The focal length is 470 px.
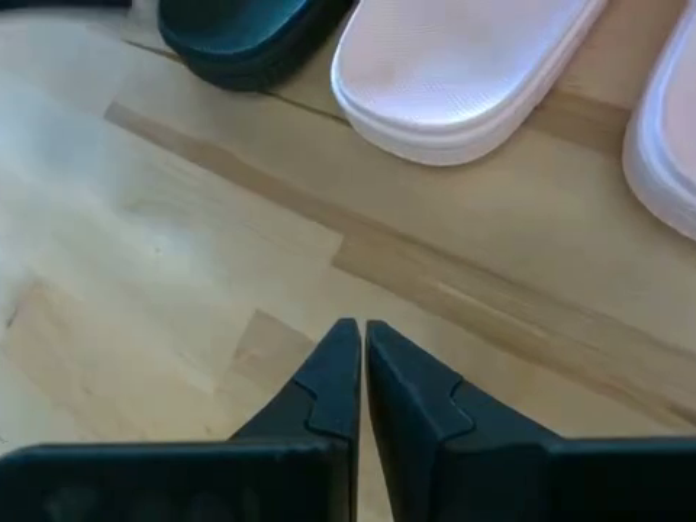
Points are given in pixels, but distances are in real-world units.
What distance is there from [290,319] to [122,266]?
9.4 centimetres

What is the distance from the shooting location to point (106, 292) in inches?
8.92

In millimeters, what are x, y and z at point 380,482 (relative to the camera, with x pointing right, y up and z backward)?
(12, -83, -176)

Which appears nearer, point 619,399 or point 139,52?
point 619,399

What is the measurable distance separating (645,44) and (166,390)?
239 mm

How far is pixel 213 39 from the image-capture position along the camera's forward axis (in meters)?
0.202

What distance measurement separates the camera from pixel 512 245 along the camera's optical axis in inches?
7.06

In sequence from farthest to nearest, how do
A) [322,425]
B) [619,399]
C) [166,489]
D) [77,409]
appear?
[77,409] > [619,399] > [322,425] > [166,489]

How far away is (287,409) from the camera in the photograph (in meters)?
0.064

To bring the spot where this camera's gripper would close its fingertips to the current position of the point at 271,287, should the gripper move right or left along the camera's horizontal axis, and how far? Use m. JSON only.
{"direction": "left", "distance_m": 0.039}

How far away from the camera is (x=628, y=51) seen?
0.593ft

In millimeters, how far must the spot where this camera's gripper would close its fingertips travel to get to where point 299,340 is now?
91

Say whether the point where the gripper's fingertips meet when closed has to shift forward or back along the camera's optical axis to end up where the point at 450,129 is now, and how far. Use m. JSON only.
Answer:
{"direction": "forward", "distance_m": 0.057}

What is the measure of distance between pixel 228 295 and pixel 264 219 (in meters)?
0.037

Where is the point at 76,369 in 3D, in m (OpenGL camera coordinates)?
(-0.132, -0.053, -0.223)

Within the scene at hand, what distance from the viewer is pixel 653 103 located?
148mm

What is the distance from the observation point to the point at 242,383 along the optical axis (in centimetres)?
19.8

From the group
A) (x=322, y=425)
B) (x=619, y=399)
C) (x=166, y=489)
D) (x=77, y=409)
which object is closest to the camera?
(x=166, y=489)

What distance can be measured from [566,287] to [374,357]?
10.9 cm

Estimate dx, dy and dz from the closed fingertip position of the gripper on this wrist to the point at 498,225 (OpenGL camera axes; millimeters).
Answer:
(51, 32, -73)

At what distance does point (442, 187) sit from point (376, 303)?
5.3 centimetres

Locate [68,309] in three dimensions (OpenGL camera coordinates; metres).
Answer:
(-0.141, -0.025, -0.231)

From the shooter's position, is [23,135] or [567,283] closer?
[567,283]

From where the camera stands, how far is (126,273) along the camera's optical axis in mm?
225

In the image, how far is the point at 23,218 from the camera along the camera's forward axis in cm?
25.1

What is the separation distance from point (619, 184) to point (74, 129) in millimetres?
265

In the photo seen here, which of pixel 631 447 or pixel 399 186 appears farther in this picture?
pixel 399 186
